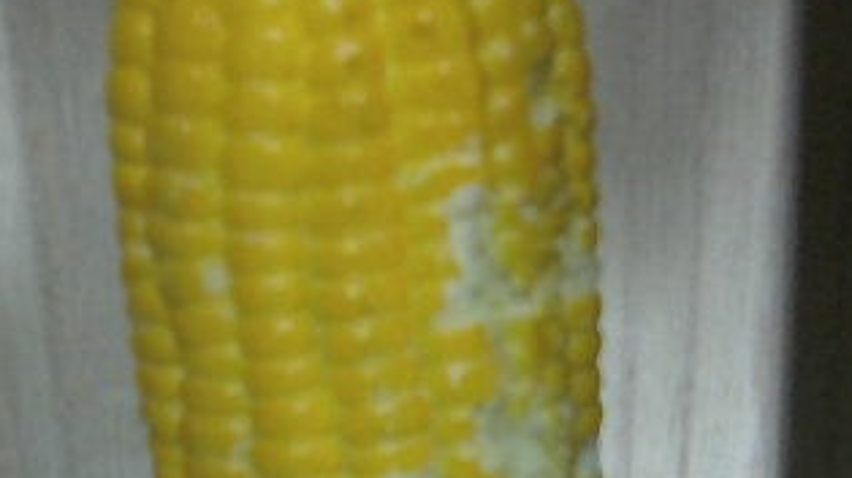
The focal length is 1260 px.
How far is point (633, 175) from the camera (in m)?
0.187
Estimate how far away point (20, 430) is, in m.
0.184
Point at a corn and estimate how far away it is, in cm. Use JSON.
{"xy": [351, 74], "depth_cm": 10.6}
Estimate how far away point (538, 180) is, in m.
0.115
